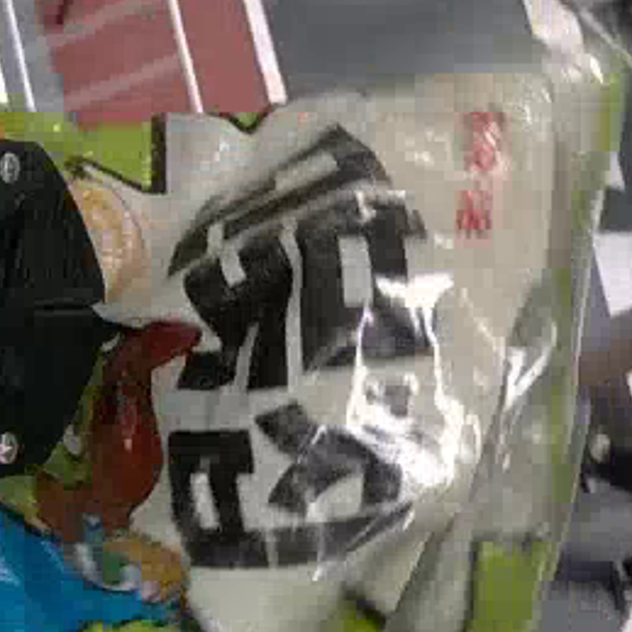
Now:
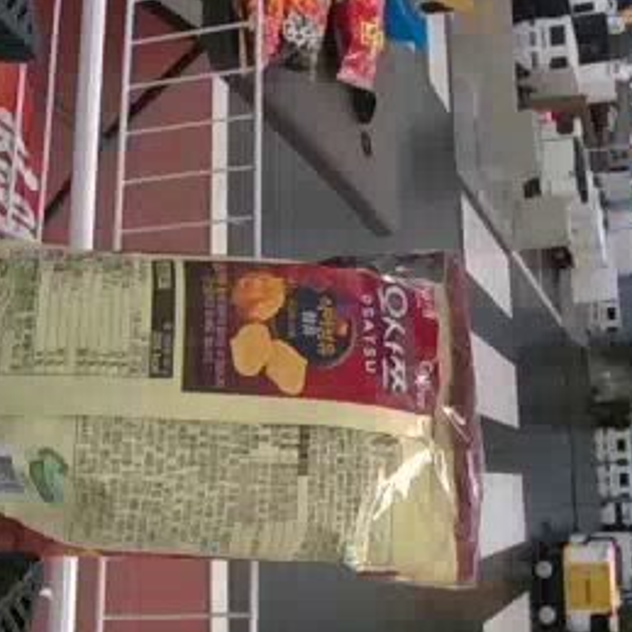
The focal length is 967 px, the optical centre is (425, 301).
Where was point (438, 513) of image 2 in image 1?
out of view
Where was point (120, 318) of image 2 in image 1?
out of view
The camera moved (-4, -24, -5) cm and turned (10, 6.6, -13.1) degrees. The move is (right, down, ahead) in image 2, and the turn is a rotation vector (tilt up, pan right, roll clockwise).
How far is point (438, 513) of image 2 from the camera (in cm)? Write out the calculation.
Match in image 1: out of view, so can't triangulate
Depth by eye ~ 41.8 cm
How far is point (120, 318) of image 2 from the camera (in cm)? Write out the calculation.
Match in image 1: out of view, so can't triangulate
Depth by eye ~ 37.5 cm
